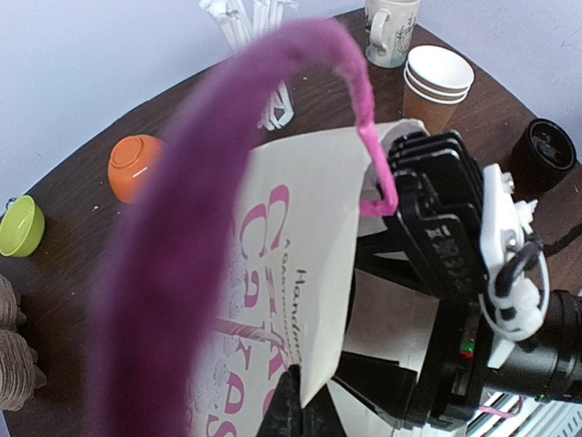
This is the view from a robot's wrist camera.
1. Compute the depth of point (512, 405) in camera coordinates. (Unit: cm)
26.0
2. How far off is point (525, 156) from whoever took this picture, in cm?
34.0
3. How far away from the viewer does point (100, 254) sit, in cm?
38.7
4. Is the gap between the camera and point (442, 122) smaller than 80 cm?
Yes
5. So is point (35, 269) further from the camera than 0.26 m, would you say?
Yes
